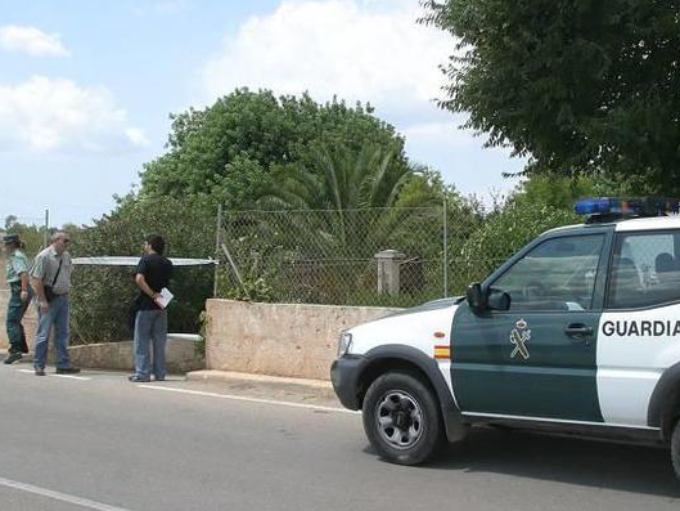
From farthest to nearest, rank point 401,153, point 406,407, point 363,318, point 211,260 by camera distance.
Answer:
point 401,153, point 211,260, point 363,318, point 406,407

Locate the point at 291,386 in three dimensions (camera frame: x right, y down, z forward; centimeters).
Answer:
(-58, 156, 1138)

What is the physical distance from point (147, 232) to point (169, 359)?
2.46 m

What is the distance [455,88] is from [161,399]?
4800mm

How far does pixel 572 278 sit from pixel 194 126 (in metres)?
27.9

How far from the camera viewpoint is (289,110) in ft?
106

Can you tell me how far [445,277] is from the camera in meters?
10.7

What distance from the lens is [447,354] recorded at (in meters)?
6.91

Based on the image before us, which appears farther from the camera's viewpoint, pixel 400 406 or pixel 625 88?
pixel 625 88

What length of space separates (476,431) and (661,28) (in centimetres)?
411

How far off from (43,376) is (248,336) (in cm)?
270

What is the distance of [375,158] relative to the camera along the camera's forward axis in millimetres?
20971

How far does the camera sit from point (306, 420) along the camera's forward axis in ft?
30.5

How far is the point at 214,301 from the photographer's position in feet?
42.4

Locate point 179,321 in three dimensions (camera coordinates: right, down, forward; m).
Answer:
(-2.44, 1.00, 14.70)

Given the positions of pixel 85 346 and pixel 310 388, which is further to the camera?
pixel 85 346

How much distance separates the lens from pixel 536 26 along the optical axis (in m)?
9.51

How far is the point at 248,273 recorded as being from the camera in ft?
42.2

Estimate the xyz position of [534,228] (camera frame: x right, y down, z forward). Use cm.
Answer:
(222, -31, 1073)

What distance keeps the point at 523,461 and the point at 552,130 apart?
394 cm

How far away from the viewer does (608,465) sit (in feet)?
23.2

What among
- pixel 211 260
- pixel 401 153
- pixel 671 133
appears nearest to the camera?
pixel 671 133
